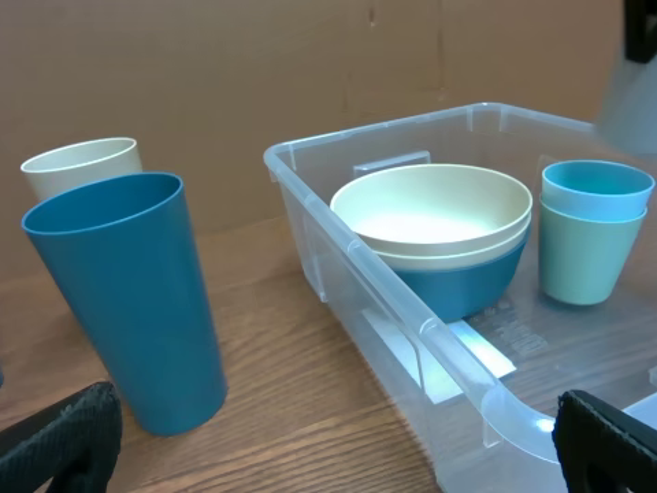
Input: Someone who gets it right says the dark blue tall cup at (x=110, y=233) is on which side of the gripper in the camera view, right or left?
Output: left
Input: After mirroring the image left-to-right, on which side of the gripper, left or right, would the dark blue tall cup at (x=110, y=233) sit?
Output: right
Input: If I flick the blue bowl at (x=456, y=292) sideways toward whichever left-or-right border of the image is closest, does it go right or left?
Output: right
